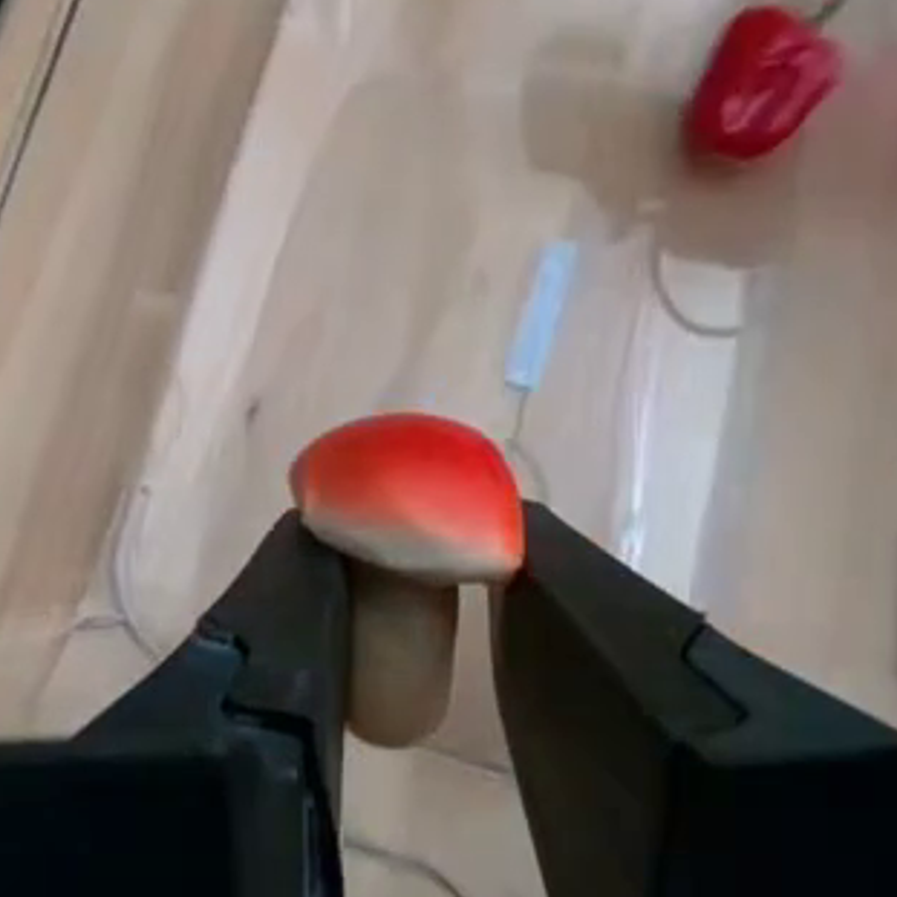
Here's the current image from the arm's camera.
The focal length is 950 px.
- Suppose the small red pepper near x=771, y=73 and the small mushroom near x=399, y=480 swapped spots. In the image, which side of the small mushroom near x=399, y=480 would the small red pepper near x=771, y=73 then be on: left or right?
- Left
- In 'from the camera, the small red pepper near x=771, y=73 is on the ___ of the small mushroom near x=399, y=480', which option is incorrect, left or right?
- Left
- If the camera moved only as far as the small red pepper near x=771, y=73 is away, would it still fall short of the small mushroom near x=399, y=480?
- No
